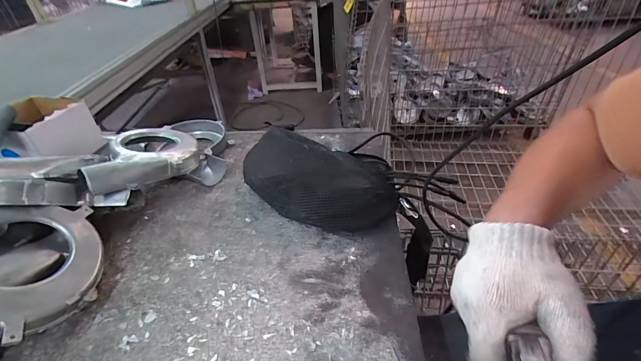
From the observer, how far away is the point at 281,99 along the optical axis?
2533 millimetres

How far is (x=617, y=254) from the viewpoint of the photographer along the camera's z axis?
29.95 inches

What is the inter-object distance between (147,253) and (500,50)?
1792 millimetres

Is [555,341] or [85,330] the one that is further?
[85,330]

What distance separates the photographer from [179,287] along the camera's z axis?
403 millimetres

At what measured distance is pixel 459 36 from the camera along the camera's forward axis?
1.698 metres

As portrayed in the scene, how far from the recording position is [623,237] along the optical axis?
734mm

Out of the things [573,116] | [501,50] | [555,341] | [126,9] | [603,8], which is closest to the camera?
[555,341]

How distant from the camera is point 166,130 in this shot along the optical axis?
610 millimetres

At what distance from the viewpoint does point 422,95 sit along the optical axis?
1710 mm

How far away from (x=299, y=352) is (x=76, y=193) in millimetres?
379

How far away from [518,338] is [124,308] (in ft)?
1.320

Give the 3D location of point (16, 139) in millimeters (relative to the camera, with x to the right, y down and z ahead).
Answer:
(-499, -67, 539)

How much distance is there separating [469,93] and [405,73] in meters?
0.332

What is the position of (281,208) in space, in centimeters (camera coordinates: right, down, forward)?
(-5.8, 4.1, 48.9)

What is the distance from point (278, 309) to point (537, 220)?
28.8 cm

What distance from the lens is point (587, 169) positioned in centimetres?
34.4

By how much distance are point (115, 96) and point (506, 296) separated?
268.9 centimetres

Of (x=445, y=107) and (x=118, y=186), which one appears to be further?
(x=445, y=107)

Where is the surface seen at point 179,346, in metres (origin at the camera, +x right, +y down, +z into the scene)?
(-0.148, 0.175, 0.346)

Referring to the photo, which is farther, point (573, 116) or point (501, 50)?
point (501, 50)

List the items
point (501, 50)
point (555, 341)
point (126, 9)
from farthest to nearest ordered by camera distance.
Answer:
point (126, 9) > point (501, 50) > point (555, 341)

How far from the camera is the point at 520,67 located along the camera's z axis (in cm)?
163.1
